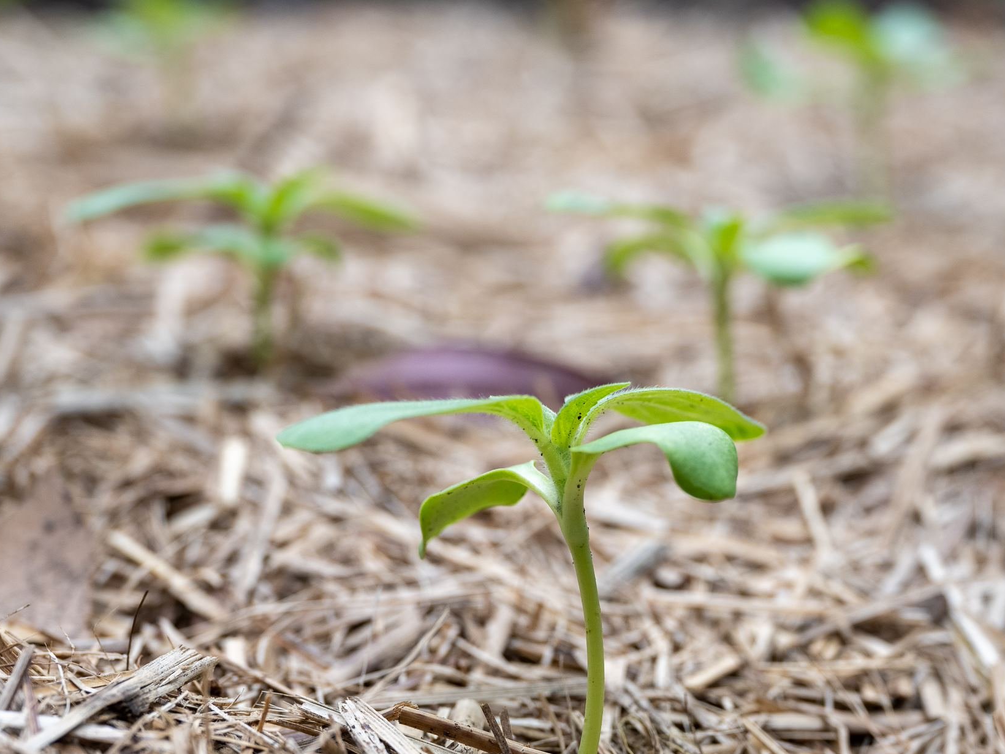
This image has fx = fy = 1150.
length estimate for the green leaf at (386, 413):
3.8 centimetres
the brown dried leaf at (463, 374) z distance from camera:
29.5 centimetres
